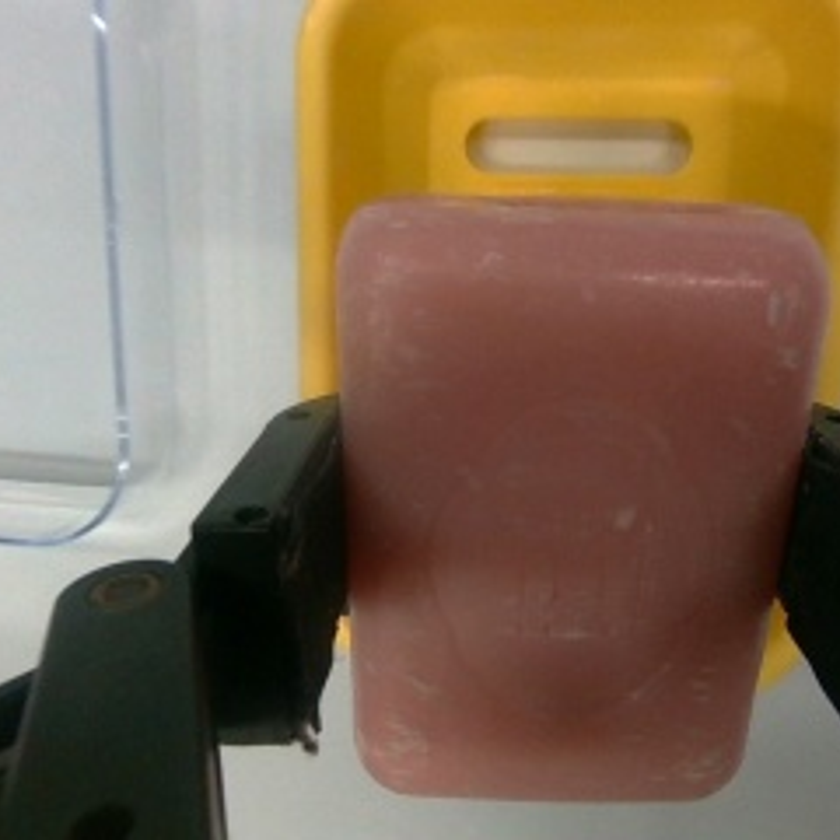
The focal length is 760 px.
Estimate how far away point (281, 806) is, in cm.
19.6
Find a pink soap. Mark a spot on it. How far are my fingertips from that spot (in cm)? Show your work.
Where the fingertips would meet: at (541, 463), depth ≈ 11.2 cm
Pink soap: at (579, 337), depth ≈ 6.9 cm
Ahead = object depth - fingertip depth = 6.9 - 11.2 = -4.3 cm
Right of the fingertips ≈ 0.0 cm
Down from the fingertips ≈ -1.4 cm
Straight-line distance = √(ahead² + right² + down²) = √((-4.3)² + 0.0² + (-1.4)²) = 4.5 cm
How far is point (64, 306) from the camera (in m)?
0.176
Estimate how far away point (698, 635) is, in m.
0.079
